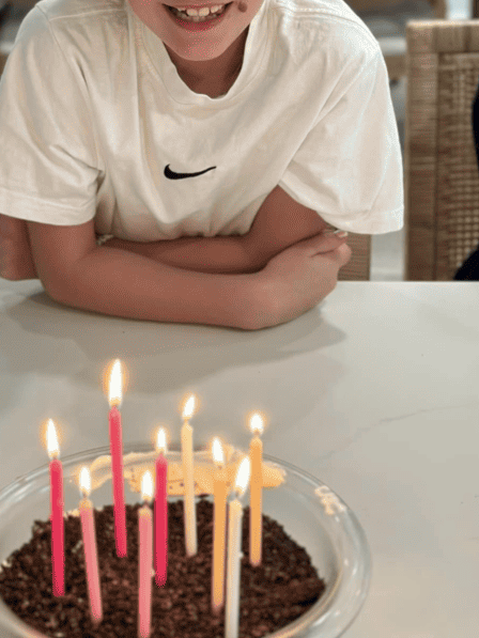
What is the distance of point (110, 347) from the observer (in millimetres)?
932

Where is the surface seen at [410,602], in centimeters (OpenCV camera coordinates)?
(10, 16, 66)

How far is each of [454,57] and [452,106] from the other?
0.06 metres

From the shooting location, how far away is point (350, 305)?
3.27 ft

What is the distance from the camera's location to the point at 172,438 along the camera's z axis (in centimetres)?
81

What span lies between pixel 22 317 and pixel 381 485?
379mm

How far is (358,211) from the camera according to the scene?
1.07 metres

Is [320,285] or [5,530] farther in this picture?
[320,285]

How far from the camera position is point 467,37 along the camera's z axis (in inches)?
54.2

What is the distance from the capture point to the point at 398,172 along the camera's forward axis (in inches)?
43.2

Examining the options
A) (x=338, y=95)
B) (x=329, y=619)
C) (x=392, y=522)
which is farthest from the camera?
(x=338, y=95)

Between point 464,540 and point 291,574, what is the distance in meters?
0.16

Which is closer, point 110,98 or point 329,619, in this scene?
point 329,619

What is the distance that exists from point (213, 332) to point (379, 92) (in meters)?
0.31

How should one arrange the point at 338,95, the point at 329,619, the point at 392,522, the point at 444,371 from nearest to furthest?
the point at 329,619, the point at 392,522, the point at 444,371, the point at 338,95

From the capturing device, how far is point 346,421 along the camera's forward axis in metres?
0.83

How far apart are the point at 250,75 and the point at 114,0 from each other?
0.50ft

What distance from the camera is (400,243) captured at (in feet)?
9.30

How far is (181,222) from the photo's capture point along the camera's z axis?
1139mm

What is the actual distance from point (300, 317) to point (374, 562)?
1.07ft

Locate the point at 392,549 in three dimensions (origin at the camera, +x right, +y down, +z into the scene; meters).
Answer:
(0.10, 0.14, 0.70)

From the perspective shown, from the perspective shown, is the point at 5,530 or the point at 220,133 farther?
the point at 220,133

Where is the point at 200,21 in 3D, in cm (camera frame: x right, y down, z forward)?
(-3, -26, 95)
